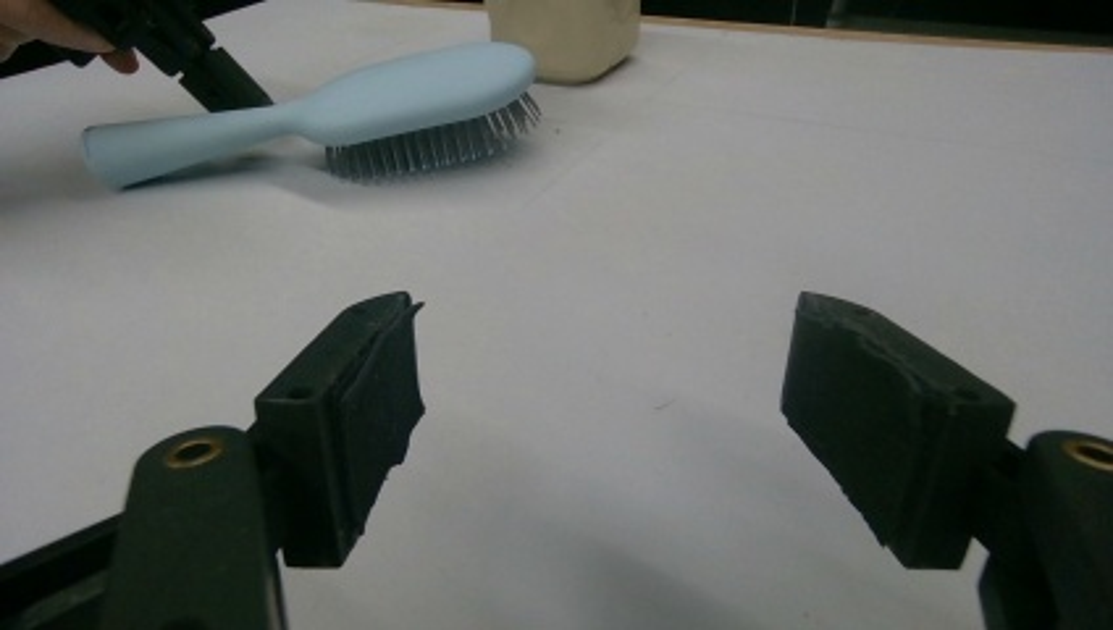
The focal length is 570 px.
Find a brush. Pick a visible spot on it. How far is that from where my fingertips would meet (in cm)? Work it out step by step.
Where the fingertips would meet: at (600, 348), depth: about 11.2 cm
Brush: at (431, 111), depth: about 25.8 cm
Forward = object depth - fingertip depth = 25.8 - 11.2 = 14.6 cm
Right of the fingertips: about -6.5 cm
Down from the fingertips: about -9.8 cm
Distance = sqrt(forward^2 + right^2 + down^2) = sqrt(14.6^2 + (-6.5)^2 + (-9.8)^2) = 18.7 cm
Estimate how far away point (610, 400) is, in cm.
16.3
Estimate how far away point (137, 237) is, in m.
0.25
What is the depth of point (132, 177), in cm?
28.1
